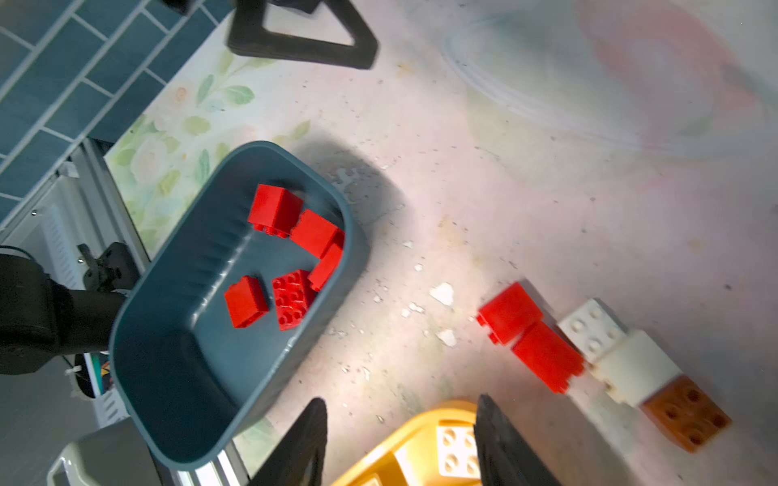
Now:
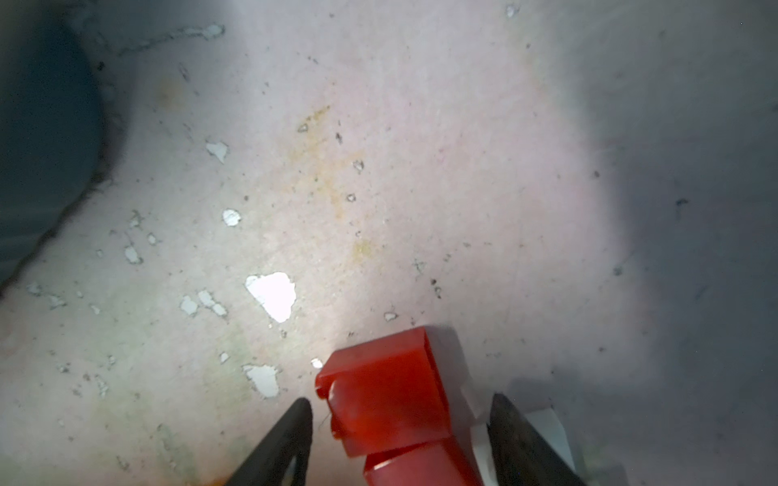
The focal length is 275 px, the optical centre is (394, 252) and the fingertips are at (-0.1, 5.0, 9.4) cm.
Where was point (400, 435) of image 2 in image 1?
[523, 325]
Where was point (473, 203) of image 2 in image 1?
[514, 228]
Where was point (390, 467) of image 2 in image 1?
[524, 343]
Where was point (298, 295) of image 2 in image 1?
[454, 289]
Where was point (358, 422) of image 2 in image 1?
[502, 324]
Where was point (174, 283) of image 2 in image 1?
[397, 304]
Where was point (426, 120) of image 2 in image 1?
[485, 206]
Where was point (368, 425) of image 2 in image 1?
[507, 326]
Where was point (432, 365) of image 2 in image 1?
[524, 290]
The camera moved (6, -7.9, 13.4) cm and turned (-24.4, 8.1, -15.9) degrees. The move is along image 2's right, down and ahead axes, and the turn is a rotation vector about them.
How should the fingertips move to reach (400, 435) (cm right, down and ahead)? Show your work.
Match in image 1: (523, 325)
Lens distortion: small
Without the rotation = (523, 325) rotated by (24.4, -8.1, 15.9) degrees = (467, 231)
Parallax in y = 231 - 435 = -204 px
Pixels from centre = 231 - 252 = -21 px
Depth = (focal length * move down - pixels from centre * move ahead) / parallax = (275 * (-7.9) - (-21) * 13.4) / (-204) = (-2172.5 - (-281.4)) / (-204) = -1891.1 / (-204) = 9.3 cm
Right of the camera ~ 0.2 cm
Down from the camera ~ 5.8 cm
From the fingertips = (right, down, depth) - fingertips = (0.2, 5.8, 9.3) - (-0.1, 5.0, 9.4) = (0.3, 0.8, -0.1) cm
Is that point where the fingertips would close? yes
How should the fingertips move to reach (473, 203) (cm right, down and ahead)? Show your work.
Match in image 1: (514, 228)
Lens distortion: small
Without the rotation = (514, 228) rotated by (24.4, -8.1, 15.9) degrees = (499, 137)
Parallax in y = 137 - 203 = -66 px
Pixels from centre = 137 - 252 = -115 px
Depth = (focal length * move down - pixels from centre * move ahead) / parallax = (275 * (-7.9) - (-115) * 13.4) / (-66) = (-2172.5 - (-1541)) / (-66) = -631.5 / (-66) = 9.6 cm
Right of the camera = (x - centre x) * depth / focal length = (473 - 394) * 9.6 / 275 = 2.8 cm
Down from the camera = (y - centre y) * depth / focal length = (203 - 252) * 9.6 / 275 = -1.7 cm
From the fingertips = (right, down, depth) - fingertips = (2.8, -1.7, 9.6) - (-0.1, 5.0, 9.4) = (2.9, -6.7, 0.2) cm
Is that point where the fingertips would close? no
